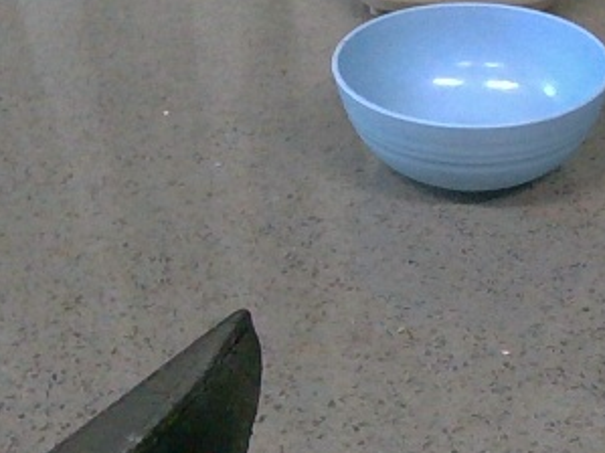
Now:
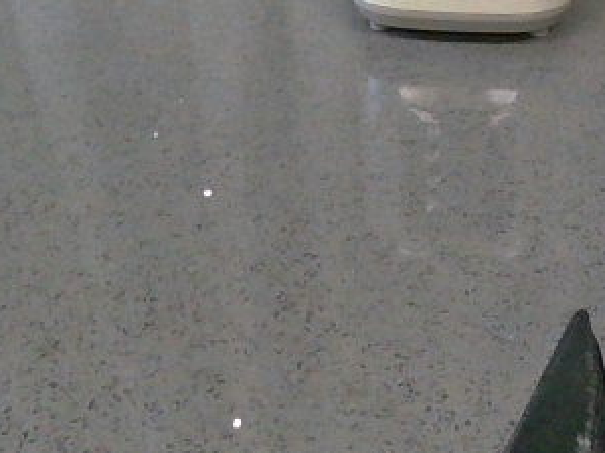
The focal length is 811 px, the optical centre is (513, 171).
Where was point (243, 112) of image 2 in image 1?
[249, 91]
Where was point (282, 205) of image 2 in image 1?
[288, 174]
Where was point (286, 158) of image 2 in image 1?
[291, 133]
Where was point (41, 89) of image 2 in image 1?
[55, 72]
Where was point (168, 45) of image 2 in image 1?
[176, 31]
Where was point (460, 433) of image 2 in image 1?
[457, 374]
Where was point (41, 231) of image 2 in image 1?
[60, 200]
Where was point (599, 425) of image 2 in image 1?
on the gripper
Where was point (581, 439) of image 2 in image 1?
on the gripper
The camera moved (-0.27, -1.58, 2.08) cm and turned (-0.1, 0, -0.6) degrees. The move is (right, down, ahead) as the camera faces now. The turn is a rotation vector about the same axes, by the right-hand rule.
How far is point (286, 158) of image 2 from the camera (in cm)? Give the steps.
Match in image 1: (291, 133)
Lens distortion: small
With the camera's turn undone = (291, 133) rotated by (0.1, 0, 0.6) degrees = (291, 129)
Disparity in y = 129 - 158 = -29 px
Pixels from centre = 129 - 171 = -42 px
Depth = (focal length * move down - pixels from centre * move ahead) / disparity = (811 * (-1.58) - (-42) * 2.08) / (-29) = (-1281.38 - (-87.36)) / (-29) = -1194.02 / (-29) = 41.2 cm
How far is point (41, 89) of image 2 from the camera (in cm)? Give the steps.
Match in image 1: (55, 72)
Lens distortion: small
With the camera's turn undone = (55, 72) rotated by (0.1, 0, 0.6) degrees = (56, 66)
Disparity in y = 66 - 89 = -23 px
Pixels from centre = 66 - 171 = -105 px
Depth = (focal length * move down - pixels from centre * move ahead) / disparity = (811 * (-1.58) - (-105) * 2.08) / (-23) = (-1281.38 - (-218.4)) / (-23) = -1062.98 / (-23) = 46.2 cm
